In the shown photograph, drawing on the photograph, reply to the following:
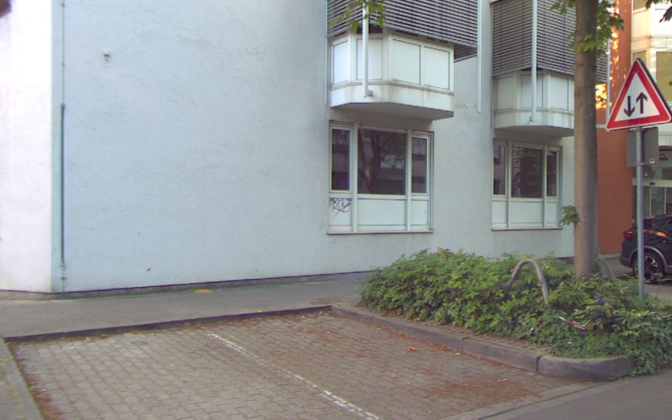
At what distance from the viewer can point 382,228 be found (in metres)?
12.3

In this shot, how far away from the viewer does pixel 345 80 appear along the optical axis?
10908mm

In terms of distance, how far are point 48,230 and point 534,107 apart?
10220mm

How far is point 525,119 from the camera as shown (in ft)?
44.1

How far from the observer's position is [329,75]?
11407 millimetres

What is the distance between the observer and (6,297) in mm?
8843

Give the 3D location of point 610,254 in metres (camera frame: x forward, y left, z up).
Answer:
(17.06, -8.18, -1.27)

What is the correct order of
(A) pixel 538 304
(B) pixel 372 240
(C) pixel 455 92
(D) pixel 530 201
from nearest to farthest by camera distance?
(A) pixel 538 304 → (B) pixel 372 240 → (C) pixel 455 92 → (D) pixel 530 201

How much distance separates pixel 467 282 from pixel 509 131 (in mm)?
8344

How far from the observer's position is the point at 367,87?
35.4 feet

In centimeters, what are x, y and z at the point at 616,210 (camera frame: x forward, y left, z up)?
(1761, -860, -1)

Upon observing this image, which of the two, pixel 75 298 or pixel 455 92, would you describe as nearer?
pixel 75 298

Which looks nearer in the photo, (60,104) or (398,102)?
(60,104)

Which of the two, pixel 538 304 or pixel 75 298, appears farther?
pixel 75 298

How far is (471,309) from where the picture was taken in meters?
6.93

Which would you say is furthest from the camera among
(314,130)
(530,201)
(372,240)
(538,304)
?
(530,201)

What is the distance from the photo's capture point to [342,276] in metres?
11.4

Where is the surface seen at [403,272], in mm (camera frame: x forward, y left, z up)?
(8027, -940, -825)

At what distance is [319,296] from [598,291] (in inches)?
163

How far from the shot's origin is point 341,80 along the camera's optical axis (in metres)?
11.0

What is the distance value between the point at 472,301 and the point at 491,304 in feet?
0.74

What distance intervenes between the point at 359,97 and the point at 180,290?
4.54 meters

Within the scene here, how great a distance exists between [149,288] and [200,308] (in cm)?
193
